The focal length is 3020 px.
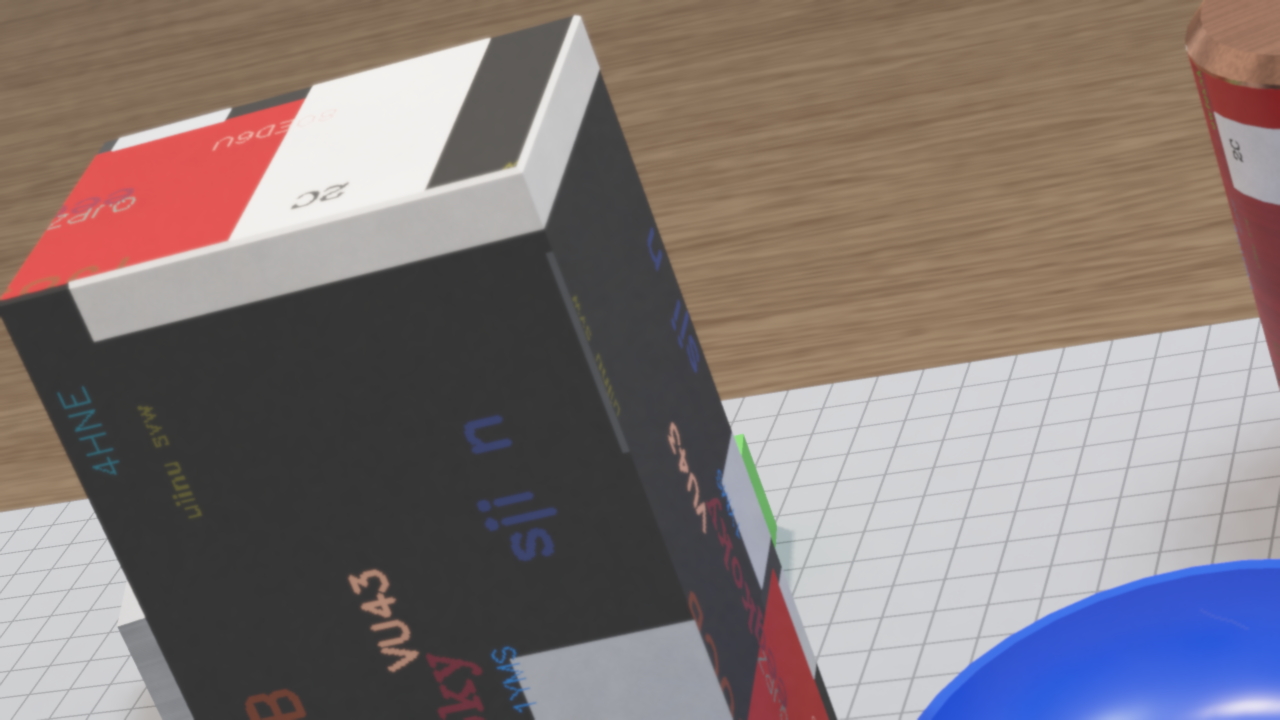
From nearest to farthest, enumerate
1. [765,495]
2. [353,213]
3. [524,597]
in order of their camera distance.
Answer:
[353,213] < [524,597] < [765,495]

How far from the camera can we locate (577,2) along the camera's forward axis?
12.092 feet

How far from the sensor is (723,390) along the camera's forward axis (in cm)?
265.1

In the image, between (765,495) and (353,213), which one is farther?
(765,495)

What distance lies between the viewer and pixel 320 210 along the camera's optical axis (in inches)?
19.50

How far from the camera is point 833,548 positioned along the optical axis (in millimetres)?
678

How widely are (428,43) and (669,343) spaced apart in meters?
3.224

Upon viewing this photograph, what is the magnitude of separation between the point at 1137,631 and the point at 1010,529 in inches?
3.31

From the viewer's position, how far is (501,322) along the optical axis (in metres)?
0.497

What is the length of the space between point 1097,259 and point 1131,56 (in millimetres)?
426

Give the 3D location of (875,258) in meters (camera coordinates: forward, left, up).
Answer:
(2.783, -0.217, 0.094)

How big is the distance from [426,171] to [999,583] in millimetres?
201

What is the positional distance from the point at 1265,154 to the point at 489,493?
16.6 cm

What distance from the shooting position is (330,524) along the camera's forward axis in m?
0.521

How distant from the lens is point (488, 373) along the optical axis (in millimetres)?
502

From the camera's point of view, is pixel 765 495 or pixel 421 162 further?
pixel 765 495

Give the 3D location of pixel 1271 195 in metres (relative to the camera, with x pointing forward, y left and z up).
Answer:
(0.575, -0.120, 0.031)

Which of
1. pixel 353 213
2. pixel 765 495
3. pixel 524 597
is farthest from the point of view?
pixel 765 495

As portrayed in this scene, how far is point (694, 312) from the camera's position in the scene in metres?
2.809

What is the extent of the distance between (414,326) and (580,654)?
0.069m

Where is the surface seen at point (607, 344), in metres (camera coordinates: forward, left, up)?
(0.508, 0.005, 0.003)

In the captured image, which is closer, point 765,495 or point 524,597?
point 524,597

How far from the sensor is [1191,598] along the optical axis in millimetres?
577
